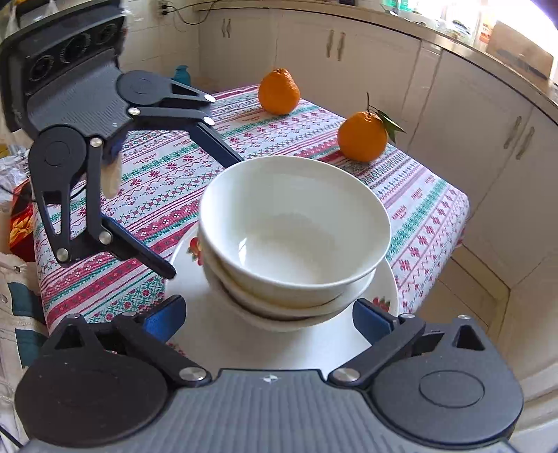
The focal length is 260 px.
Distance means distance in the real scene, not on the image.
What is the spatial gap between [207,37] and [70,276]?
1929 millimetres

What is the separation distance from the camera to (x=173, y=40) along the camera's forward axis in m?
1.37

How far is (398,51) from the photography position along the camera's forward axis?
0.70 meters

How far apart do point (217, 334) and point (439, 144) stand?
103.0cm

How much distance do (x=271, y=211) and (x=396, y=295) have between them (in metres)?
0.11

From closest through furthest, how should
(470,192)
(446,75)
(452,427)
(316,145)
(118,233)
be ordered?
(452,427)
(118,233)
(316,145)
(446,75)
(470,192)

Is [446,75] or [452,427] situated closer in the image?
[452,427]

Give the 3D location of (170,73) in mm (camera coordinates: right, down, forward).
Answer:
(-751, -1243, 1546)

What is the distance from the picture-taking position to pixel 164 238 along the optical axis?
261 millimetres

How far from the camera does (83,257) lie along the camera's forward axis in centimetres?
11.7

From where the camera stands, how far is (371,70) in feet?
2.76

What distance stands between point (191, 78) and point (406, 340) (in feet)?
7.10

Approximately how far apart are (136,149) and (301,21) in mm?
1096

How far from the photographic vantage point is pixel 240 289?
12.1cm

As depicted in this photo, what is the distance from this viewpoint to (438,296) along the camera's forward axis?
85.1cm

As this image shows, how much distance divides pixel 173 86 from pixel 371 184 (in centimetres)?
29.0

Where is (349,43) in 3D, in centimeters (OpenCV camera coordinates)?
(33.2, -82.7, 82.6)

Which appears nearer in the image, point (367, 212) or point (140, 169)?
point (367, 212)

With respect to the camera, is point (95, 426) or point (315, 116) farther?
point (315, 116)

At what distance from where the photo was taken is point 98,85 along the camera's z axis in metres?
0.13

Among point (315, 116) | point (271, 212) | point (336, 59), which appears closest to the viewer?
point (271, 212)

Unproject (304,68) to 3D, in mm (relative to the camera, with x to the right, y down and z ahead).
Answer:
(169, -848, 1072)

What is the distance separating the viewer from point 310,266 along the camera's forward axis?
0.497 feet
